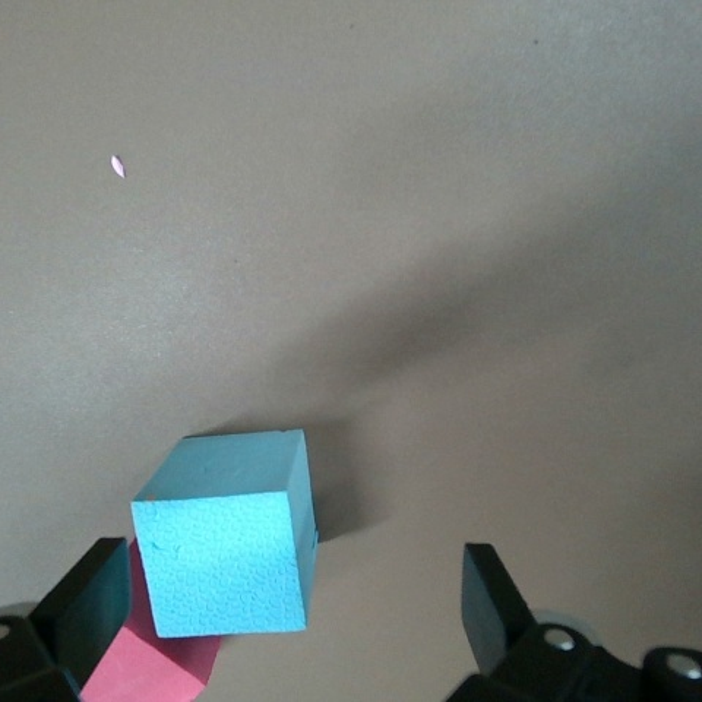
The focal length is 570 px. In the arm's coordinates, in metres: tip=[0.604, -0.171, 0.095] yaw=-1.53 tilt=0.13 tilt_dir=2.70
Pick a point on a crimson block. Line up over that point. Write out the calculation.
Crimson block: at (160, 666)
Spot straight below the gripper: (323, 446)
Offset right in the picture ≈ -0.063 m
Offset up in the picture ≈ -0.072 m
Picture right, in the arm's axes = (cos(yaw), sin(yaw)) = (cos(-1.53), sin(-1.53)) = (0.041, -0.999)
Picture up, in the arm's axes = (-sin(yaw), cos(yaw)) = (0.999, 0.041)
Move = offset right × picture right + offset up × picture up = -0.063 × (0.041, -0.999) + (-0.072) × (0.999, 0.041) = (-0.075, 0.060) m
Target = tip + move = (0.604, -0.171) + (-0.075, 0.060) = (0.529, -0.111) m
Length of the move = √((-0.075)² + 0.060²) = 0.096 m
Already lined up (within 0.02 m)? 0.096 ≥ 0.02, so no
